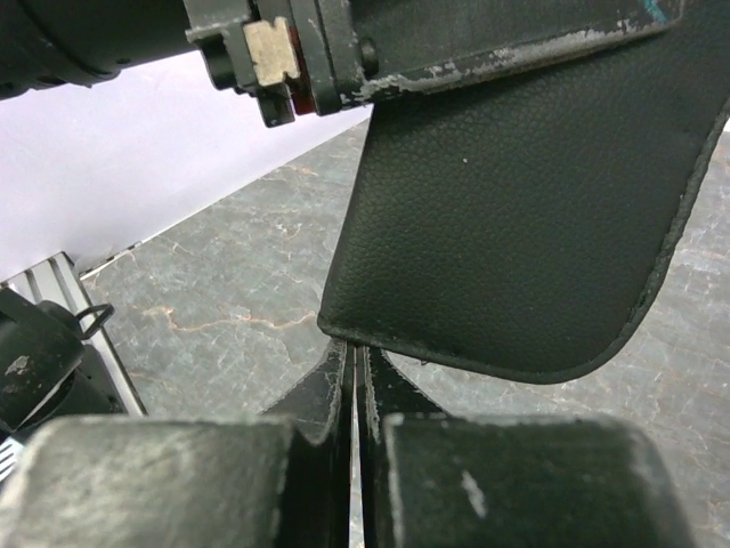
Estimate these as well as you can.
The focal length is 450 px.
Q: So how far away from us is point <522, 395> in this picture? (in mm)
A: The camera is 346 millimetres from point <522, 395>.
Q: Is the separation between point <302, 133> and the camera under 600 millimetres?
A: No
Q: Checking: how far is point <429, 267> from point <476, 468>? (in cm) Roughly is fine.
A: Straight line: 9 centimetres.
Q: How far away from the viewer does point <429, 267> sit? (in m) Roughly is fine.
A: 0.12 metres or so.
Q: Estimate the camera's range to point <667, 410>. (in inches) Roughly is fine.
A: Close to 13 inches.
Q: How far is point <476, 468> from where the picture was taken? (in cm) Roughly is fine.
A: Roughly 3 centimetres.
